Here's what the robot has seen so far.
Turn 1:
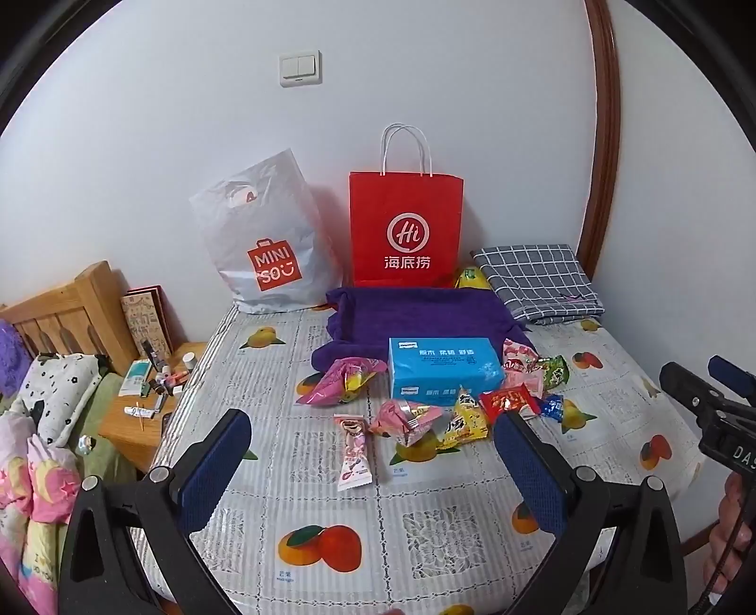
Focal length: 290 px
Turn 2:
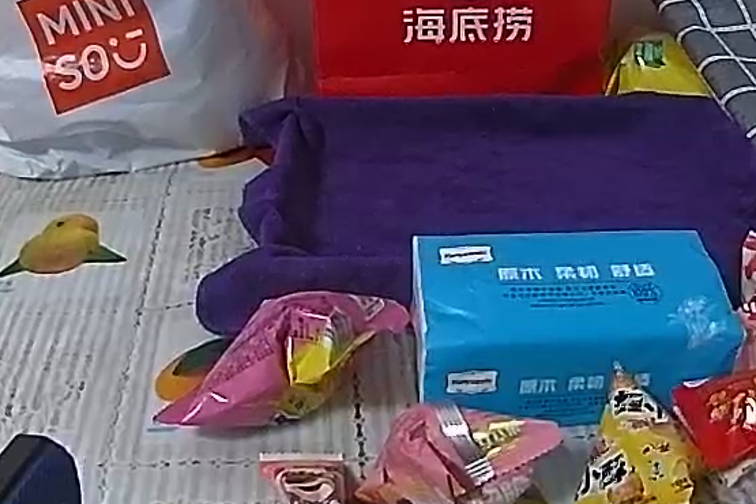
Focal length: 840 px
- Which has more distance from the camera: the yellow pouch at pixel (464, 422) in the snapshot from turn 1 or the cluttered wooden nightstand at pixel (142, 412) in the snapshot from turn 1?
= cluttered wooden nightstand
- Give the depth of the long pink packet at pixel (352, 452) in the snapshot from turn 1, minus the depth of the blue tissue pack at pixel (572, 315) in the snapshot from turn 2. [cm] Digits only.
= -8.0
